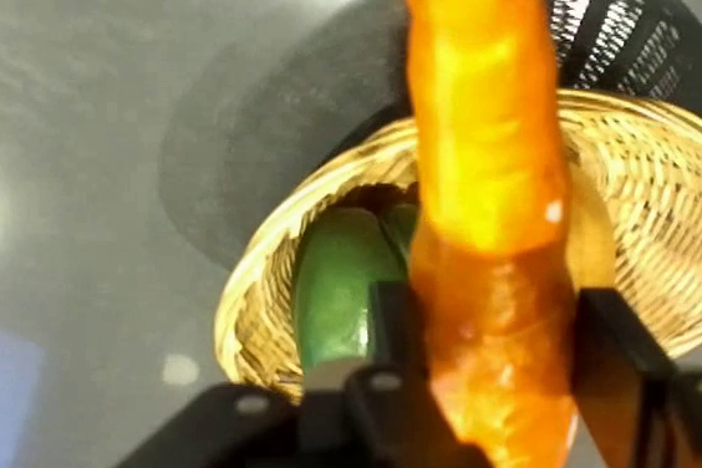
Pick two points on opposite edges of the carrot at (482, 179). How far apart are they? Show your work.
Physical size ≈ 2.6 cm
Edge pixels: (418, 183), (570, 174)
Apparent size = √((570 − 418)² + (183 − 174)²) = 152 px
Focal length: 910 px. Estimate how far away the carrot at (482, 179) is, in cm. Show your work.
Distance from the camera = focal length × physical size / apparent size = 910 × 2.6 / 152 = 15.6 cm
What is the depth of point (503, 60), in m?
0.146
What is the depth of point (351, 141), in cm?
40.6
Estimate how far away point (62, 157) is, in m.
0.411
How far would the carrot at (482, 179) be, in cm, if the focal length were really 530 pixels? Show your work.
Distance from the camera = focal length × physical size / apparent size = 530 × 2.6 / 152 = 9.1 cm
